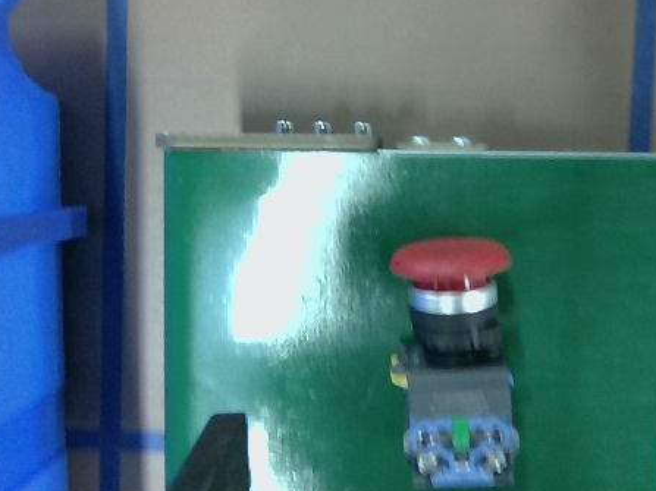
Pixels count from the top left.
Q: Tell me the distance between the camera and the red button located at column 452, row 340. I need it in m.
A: ~0.237 meters
